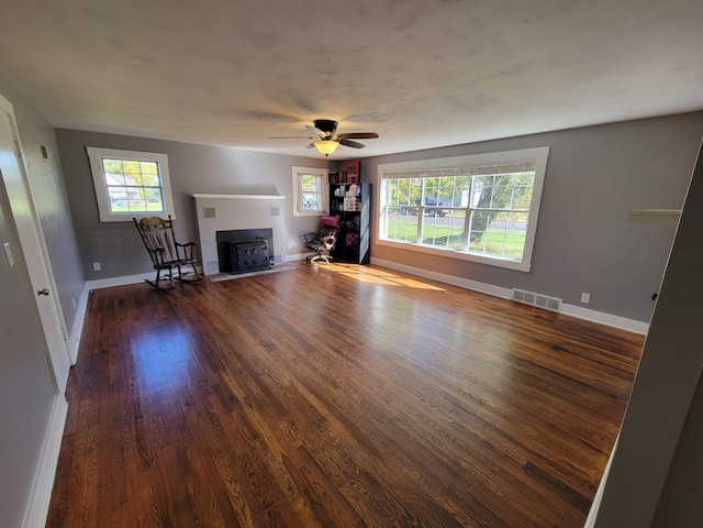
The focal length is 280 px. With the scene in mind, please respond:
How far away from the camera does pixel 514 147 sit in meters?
3.92

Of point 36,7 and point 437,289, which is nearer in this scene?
point 36,7

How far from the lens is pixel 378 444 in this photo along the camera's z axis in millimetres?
1698

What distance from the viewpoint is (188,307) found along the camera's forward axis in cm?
372

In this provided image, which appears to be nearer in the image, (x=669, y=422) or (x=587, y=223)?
(x=669, y=422)

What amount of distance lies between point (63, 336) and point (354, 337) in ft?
8.23

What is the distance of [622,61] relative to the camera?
1710 millimetres

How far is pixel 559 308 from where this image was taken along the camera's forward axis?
12.3 feet

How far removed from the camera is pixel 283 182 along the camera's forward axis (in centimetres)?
611

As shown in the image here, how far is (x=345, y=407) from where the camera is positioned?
6.54 feet

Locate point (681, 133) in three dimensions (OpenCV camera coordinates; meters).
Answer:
(3.25, -1.28, 2.75)

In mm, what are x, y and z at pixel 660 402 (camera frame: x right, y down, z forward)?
(806, 359, 728)

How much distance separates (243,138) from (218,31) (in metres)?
3.07

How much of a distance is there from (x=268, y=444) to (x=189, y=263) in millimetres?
3919

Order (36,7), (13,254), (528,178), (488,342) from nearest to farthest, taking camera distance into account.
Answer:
(36,7) < (13,254) < (488,342) < (528,178)

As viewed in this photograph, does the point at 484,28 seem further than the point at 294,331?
No

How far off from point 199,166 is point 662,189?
643cm

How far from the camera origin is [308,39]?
5.15 ft

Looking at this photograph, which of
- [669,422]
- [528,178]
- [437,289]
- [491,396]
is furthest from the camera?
[437,289]

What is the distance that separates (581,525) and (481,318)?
2380 mm

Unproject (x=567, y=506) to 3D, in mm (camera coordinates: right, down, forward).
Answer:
(1060, 1190, 1372)

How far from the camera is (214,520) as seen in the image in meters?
1.28

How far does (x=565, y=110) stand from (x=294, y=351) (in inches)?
138
